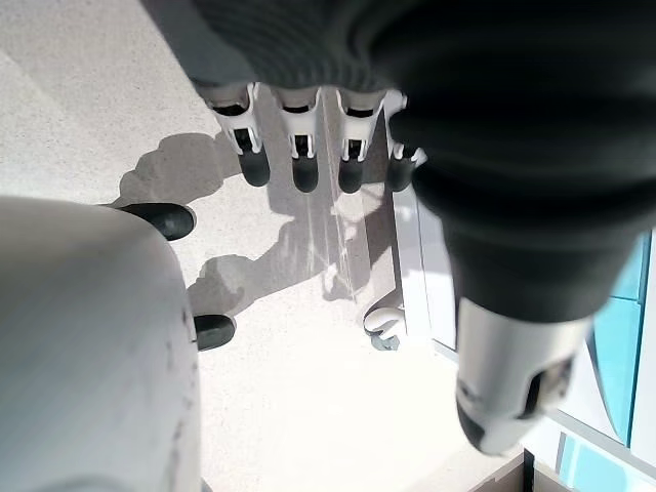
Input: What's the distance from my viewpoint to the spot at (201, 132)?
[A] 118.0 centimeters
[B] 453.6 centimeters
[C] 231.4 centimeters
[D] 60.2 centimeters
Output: [D]
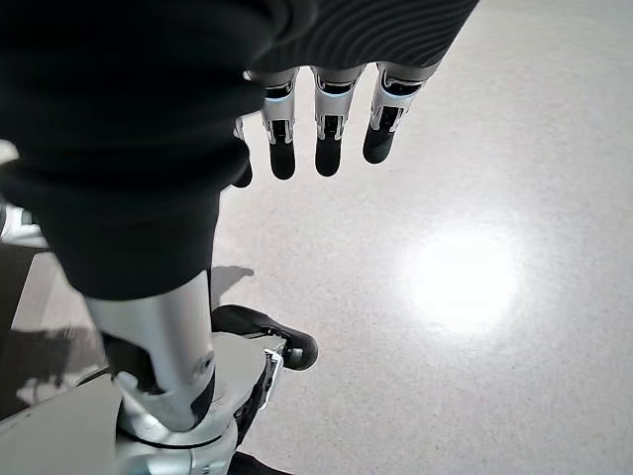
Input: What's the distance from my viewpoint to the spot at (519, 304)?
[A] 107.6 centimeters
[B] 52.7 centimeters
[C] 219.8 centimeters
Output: [B]
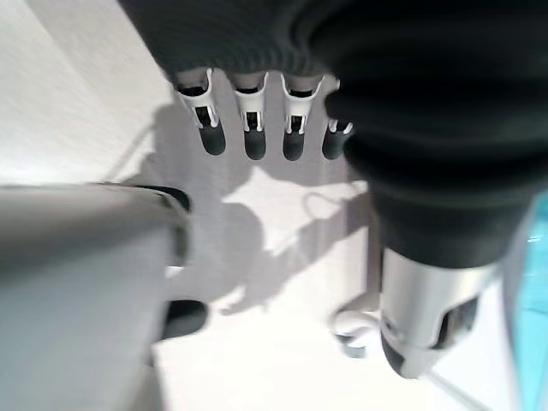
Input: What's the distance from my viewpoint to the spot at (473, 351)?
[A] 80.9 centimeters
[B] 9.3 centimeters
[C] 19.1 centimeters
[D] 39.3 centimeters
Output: [D]
